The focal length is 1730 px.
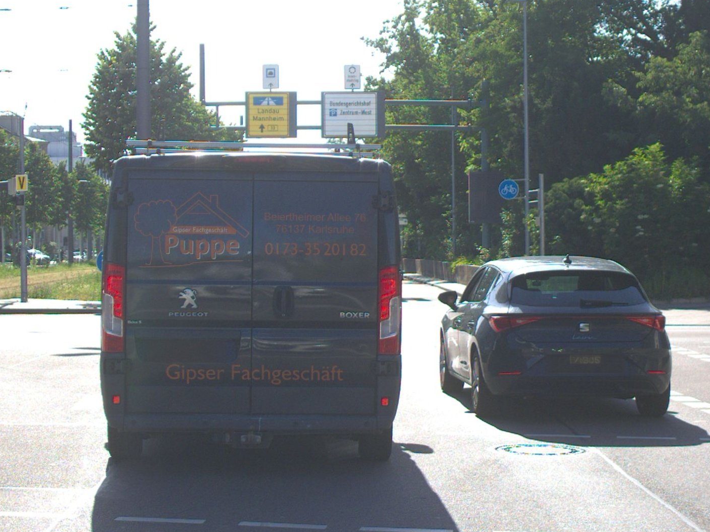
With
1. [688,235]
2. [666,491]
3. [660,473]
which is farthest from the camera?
[688,235]

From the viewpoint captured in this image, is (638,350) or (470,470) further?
(638,350)

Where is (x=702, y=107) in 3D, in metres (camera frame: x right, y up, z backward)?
(10.20, 4.61, -50.93)

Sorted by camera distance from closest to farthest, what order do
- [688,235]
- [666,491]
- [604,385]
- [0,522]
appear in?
[0,522] < [666,491] < [604,385] < [688,235]

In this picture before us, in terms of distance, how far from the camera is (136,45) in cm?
4888

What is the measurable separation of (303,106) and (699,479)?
52564 millimetres

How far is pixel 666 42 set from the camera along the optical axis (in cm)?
5970

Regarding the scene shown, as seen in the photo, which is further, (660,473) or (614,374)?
(614,374)

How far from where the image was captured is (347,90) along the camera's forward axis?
63629mm

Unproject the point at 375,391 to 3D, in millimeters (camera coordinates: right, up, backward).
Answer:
(133, -818, -11317)

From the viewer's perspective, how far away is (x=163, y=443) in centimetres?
1143

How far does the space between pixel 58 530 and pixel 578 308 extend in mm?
6538

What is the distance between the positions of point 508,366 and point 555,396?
0.53 meters

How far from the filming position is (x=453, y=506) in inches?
416

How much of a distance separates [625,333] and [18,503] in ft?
20.5

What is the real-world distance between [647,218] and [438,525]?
1501 inches

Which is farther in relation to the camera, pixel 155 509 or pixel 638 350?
pixel 638 350

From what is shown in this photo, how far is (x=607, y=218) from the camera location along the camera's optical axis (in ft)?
156

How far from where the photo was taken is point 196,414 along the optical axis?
11.3m

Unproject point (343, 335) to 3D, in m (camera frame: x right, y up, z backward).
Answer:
(-0.08, -0.45, -11.37)

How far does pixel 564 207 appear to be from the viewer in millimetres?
48976

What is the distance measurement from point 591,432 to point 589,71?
137ft

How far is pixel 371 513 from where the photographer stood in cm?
1026
